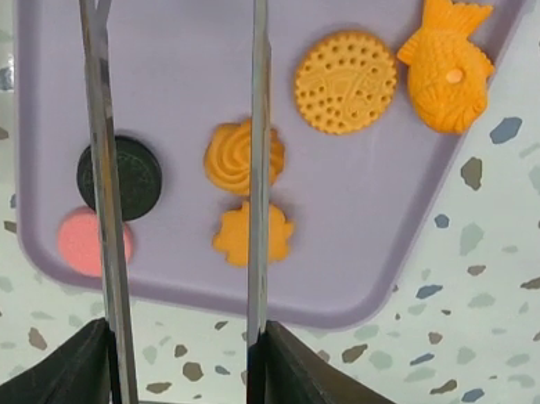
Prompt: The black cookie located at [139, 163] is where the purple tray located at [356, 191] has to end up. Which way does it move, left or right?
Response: Left.

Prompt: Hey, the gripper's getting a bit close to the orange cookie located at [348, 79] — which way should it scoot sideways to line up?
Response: Right.

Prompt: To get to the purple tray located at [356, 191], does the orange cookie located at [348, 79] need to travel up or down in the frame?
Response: Down.

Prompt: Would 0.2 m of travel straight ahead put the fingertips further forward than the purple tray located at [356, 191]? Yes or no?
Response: Yes.

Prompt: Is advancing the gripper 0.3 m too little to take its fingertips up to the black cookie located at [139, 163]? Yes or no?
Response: No.

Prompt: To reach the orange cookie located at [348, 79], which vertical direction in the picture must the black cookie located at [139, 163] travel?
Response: Up.

